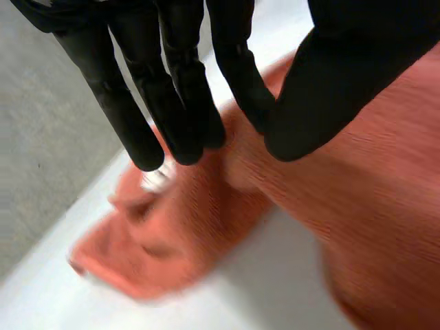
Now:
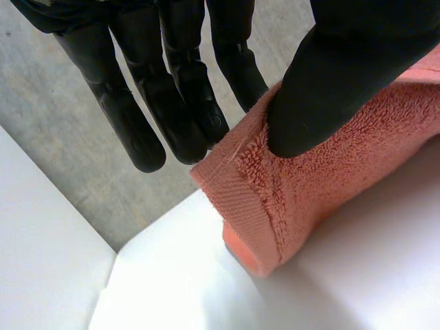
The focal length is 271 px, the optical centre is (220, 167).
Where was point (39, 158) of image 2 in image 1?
out of view
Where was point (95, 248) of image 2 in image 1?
out of view
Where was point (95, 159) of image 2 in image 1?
out of view
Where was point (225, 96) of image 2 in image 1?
[42, 132]
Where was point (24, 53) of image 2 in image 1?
out of view
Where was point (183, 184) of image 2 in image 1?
[18, 241]
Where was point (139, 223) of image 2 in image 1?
out of view
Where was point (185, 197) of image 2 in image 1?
[26, 255]
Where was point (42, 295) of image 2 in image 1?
out of view
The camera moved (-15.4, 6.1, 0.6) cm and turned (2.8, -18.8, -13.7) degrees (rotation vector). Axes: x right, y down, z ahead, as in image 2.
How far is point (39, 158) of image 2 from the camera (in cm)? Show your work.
Same point in image 1: out of view, so can't triangulate
Estimated depth ≈ 56.0 cm
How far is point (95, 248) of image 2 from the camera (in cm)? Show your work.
Same point in image 1: out of view, so can't triangulate
Estimated depth ≈ 53.8 cm
